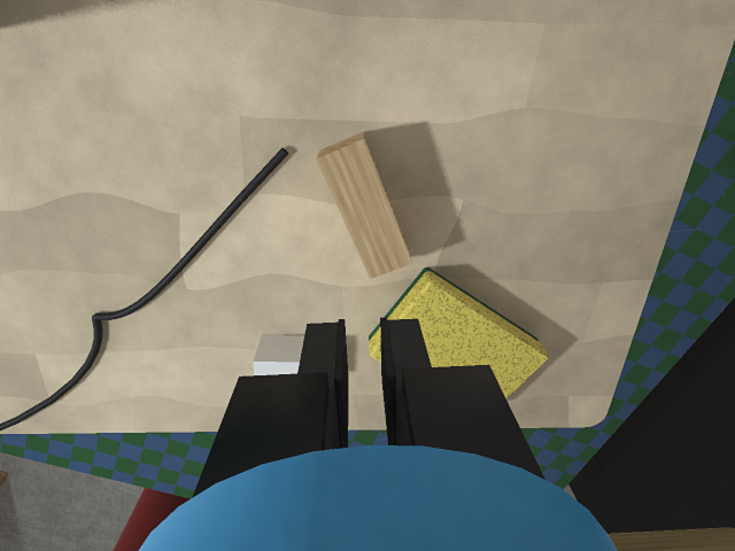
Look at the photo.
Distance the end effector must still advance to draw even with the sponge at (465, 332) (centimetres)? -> About 15.3 centimetres.
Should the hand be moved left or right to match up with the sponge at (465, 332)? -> Right.
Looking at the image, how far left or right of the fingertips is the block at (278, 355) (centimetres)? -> 5.8 centimetres to the left.
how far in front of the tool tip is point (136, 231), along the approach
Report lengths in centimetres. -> About 17.5 centimetres.
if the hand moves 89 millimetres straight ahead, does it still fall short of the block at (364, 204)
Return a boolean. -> True
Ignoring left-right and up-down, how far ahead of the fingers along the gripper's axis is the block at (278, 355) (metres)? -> About 0.151 metres.
